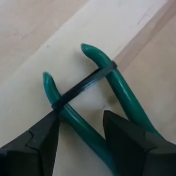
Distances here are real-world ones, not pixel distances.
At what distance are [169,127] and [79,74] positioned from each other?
0.08m

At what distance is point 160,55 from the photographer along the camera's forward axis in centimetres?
13.4

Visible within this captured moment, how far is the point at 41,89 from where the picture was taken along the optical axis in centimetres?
10.9

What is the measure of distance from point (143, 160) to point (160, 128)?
0.242ft

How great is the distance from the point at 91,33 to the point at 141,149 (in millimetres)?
88

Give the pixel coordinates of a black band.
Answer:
(80, 86)

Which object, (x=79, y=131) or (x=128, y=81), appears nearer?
(x=79, y=131)

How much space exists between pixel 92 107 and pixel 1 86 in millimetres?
65

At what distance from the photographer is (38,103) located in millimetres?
108

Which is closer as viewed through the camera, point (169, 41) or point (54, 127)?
point (54, 127)

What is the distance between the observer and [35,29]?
0.363ft

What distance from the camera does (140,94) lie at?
0.415ft

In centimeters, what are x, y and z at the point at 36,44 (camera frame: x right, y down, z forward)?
(-3.7, -3.1, 11.0)

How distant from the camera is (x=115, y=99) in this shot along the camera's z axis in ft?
0.38

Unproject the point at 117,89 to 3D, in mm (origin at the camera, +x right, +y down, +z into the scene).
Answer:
(19, 1, 105)

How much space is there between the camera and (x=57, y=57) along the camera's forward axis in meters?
0.11

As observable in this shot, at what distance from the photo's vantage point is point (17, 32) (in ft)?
0.35
